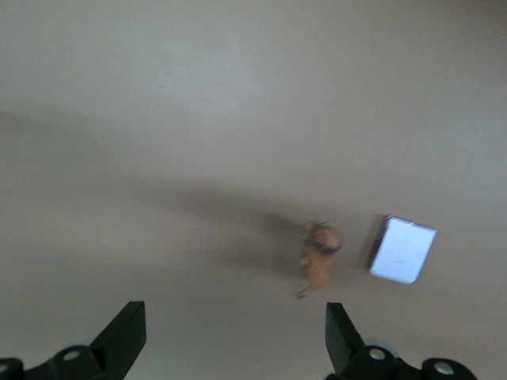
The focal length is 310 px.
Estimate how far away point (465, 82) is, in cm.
41.0
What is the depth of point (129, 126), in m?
0.386
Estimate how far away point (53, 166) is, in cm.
38.7
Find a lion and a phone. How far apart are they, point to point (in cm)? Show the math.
Lion: at (322, 258), depth ≈ 39.6 cm
Phone: at (403, 249), depth ≈ 43.8 cm
Offset in the image plane ≈ 12.6 cm
Depth offset = 43.8 - 39.6 = 4.2 cm
Distance = sqrt(offset in the image plane^2 + depth offset^2) = sqrt(12.6^2 + 4.2^2) = 13.3 cm
